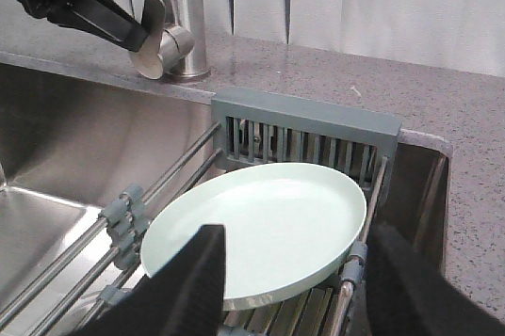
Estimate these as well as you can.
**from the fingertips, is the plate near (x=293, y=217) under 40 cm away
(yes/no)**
yes

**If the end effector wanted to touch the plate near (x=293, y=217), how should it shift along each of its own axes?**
0.1 cm left, 13.7 cm down and 25.0 cm forward

